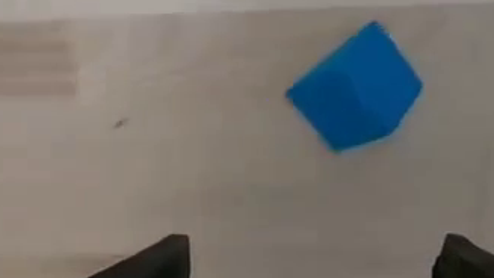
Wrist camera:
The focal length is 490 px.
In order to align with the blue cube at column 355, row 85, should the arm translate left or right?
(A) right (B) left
A
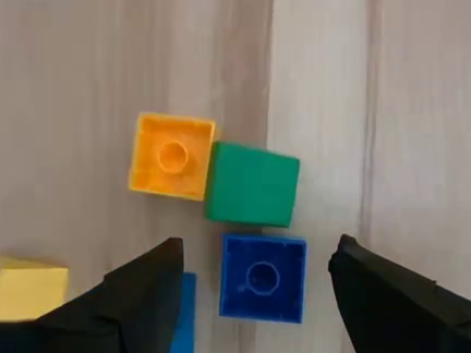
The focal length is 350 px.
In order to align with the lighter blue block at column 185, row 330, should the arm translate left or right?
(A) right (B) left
B
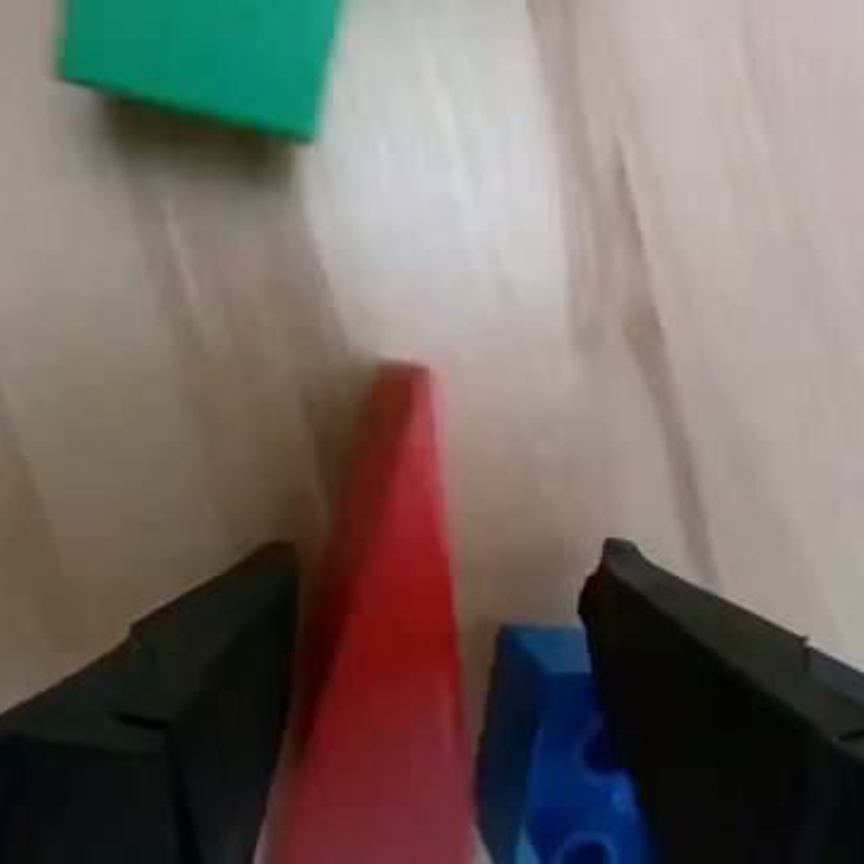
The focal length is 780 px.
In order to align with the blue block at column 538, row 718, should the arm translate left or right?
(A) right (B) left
A
